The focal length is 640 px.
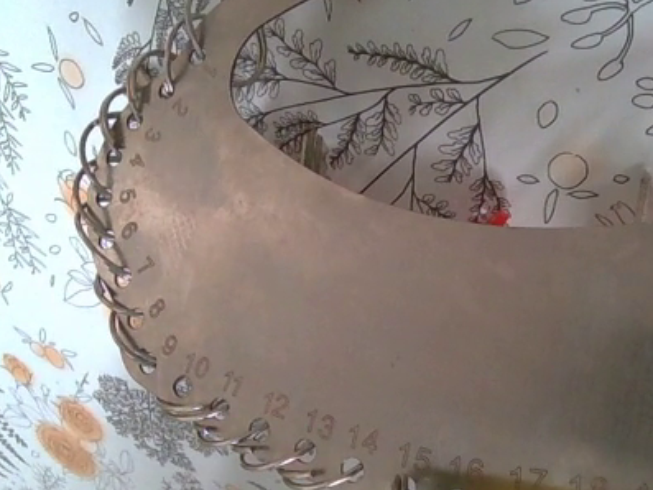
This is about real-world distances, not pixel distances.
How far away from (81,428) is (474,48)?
0.281 meters

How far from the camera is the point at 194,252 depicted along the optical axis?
0.491ft

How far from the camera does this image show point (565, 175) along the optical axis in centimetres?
14.3

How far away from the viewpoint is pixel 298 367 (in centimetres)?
13.4

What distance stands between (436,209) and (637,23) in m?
0.063

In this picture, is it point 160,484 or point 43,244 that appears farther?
point 160,484

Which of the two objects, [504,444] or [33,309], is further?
[33,309]

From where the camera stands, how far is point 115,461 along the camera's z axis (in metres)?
0.333

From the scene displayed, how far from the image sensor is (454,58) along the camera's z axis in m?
0.143

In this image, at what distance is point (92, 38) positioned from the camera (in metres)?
0.193

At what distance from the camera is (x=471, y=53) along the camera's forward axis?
0.460 feet

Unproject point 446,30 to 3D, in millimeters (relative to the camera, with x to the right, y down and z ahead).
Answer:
(26, -47, 141)

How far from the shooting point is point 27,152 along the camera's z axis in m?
0.234

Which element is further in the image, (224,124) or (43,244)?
(43,244)

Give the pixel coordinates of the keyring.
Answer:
(515, 369)

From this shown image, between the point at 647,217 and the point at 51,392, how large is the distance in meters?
0.289

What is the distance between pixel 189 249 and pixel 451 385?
68mm

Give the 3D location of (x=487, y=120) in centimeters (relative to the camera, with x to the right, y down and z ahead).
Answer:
(3.7, -2.8, 14.6)
